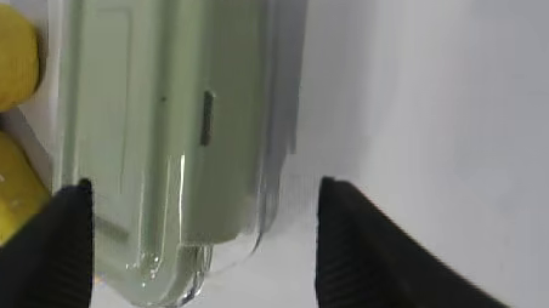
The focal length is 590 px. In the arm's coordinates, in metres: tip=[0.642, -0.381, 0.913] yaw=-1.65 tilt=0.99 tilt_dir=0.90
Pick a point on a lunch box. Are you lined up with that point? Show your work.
Lunch box: at (162, 110)
Spot straight below the gripper: (456, 185)
Gap right in the picture ≈ -0.070 m
Gap up in the picture ≈ 0.025 m
Picture right, in the arm's axes = (cos(yaw), sin(yaw)) = (cos(-1.65), sin(-1.65)) = (-0.079, -0.997)
Picture up, in the arm's axes = (-sin(yaw), cos(yaw)) = (0.997, -0.079)
Move = gap right · picture right + gap up · picture up = -0.070 · (-0.079, -0.997) + 0.025 · (0.997, -0.079) = (0.030, 0.068) m
New position = tip + move = (0.642, -0.381) + (0.030, 0.068) = (0.672, -0.313) m
Length of the move = √(0.030² + 0.068²) = 0.074 m
Lined up (within 0.02 m)? 0.074 ≥ 0.02, so no
